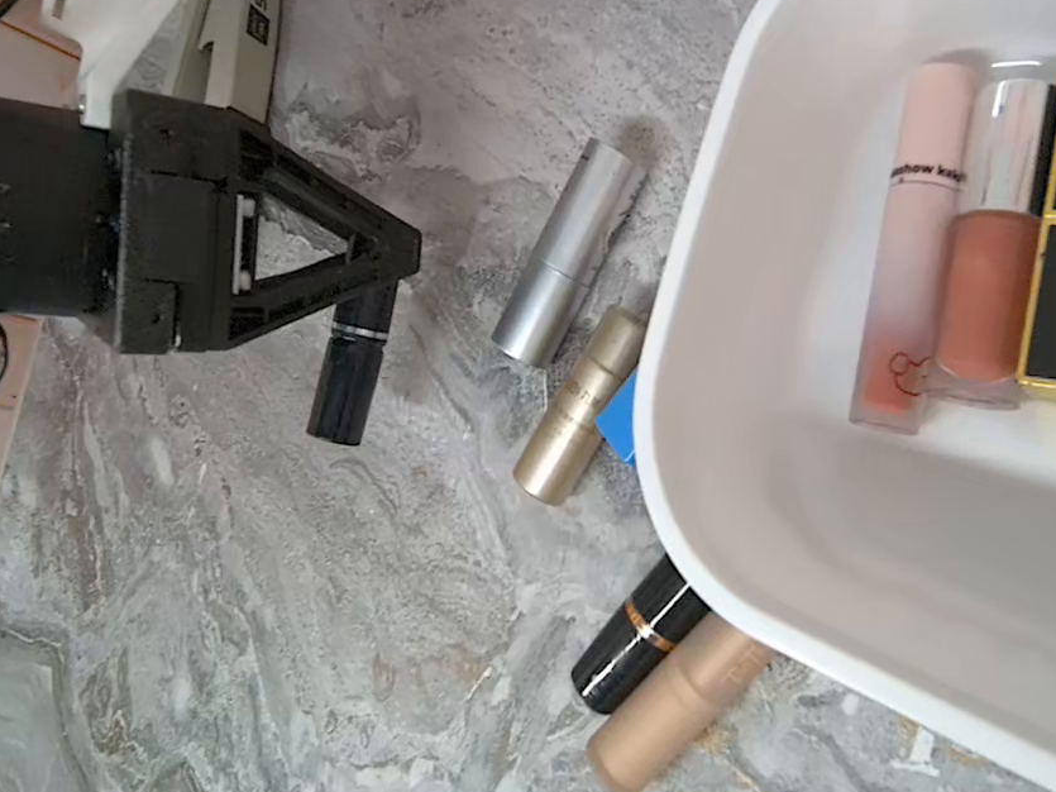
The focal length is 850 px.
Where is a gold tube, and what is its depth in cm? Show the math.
Pixel: (559, 445)
Edge pixels: (533, 496), (634, 318)
Size in the image = √((634 - 533)² + (496 - 318)²) = 205 px
Physical size ≈ 6.6 cm
Depth = focal length · physical size / size in the image = 850 · 6.6 / 205 = 27.4 cm
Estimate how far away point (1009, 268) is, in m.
0.204
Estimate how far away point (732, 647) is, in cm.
23.3
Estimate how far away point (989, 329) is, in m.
0.205
